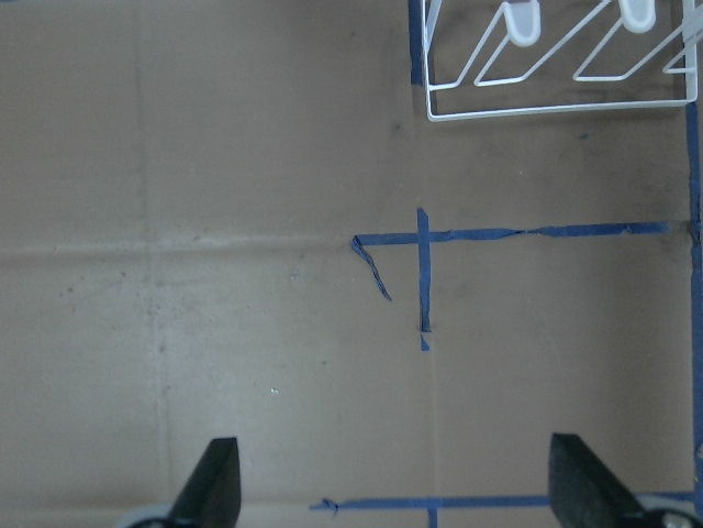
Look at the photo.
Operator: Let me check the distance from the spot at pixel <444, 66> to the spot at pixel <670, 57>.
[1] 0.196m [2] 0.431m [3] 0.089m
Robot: 1
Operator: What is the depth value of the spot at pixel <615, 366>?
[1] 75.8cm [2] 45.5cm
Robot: 2
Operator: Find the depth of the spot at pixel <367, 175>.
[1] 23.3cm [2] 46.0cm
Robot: 2
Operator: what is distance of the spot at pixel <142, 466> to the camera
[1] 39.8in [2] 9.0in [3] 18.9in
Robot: 3
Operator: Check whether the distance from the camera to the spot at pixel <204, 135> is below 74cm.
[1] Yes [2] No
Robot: 1
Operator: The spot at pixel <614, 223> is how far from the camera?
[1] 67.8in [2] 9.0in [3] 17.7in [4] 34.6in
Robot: 3
